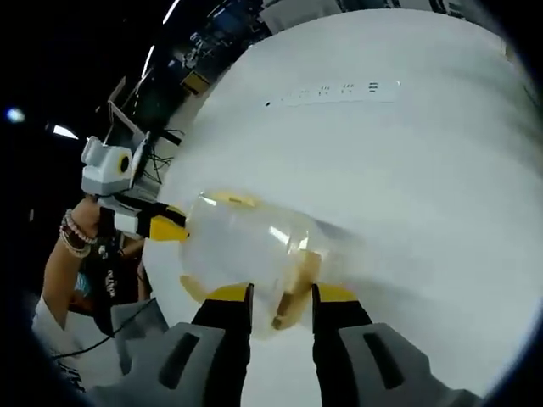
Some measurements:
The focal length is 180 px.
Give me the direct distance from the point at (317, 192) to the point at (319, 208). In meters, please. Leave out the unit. 0.020
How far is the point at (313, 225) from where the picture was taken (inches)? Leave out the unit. 7.8
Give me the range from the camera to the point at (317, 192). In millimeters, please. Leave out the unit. 207
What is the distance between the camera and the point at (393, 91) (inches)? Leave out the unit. 7.0
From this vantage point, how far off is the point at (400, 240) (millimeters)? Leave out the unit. 138
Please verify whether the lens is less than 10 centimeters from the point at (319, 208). no
